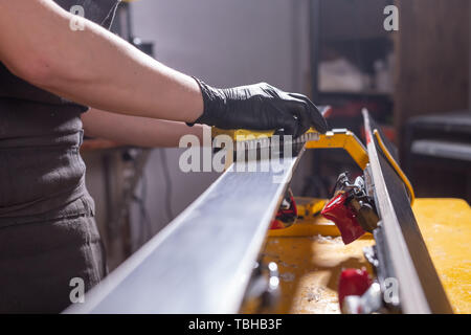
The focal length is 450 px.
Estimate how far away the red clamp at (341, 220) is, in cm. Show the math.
Opposite edges: (331, 198), (356, 240)
Real size ≈ 9.7 cm
Size in pixels = √((356 - 331)² + (240 - 198)²) = 49 px
Distance from the camera = focal length · real size / size in pixels = 450 · 9.7 / 49 = 89.1 cm
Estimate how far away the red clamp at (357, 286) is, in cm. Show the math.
Opposite edges: (341, 271), (341, 310)
Real size ≈ 6.5 cm
Size in pixels = 310 - 271 = 39 px
Distance from the camera = focal length · real size / size in pixels = 450 · 6.5 / 39 = 75.0 cm
